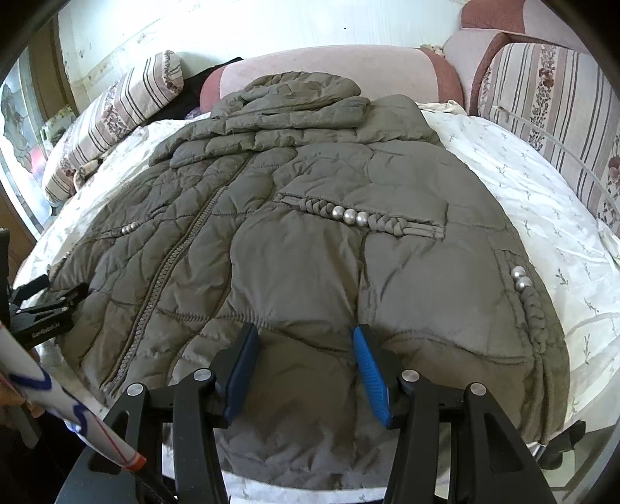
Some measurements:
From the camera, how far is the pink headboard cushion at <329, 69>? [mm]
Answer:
478 millimetres
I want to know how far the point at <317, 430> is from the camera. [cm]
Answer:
8.1 centimetres
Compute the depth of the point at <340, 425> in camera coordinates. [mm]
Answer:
82 millimetres
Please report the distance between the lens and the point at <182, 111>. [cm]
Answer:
61.5 centimetres
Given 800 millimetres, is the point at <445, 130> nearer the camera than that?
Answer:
Yep
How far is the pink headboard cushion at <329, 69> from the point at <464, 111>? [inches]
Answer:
15.7 inches
